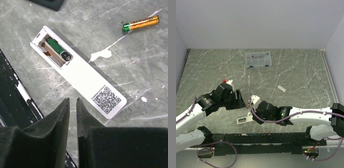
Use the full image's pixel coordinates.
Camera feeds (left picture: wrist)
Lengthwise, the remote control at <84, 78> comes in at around 0.149 m.
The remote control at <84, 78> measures 0.035 m across.
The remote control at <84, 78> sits 0.195 m from the camera.
